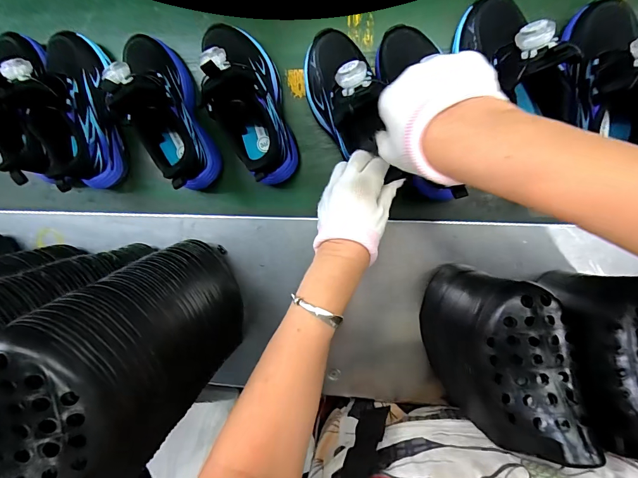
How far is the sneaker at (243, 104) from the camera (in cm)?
41.2
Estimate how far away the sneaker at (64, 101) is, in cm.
45.1
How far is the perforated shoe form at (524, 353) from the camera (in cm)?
33.5
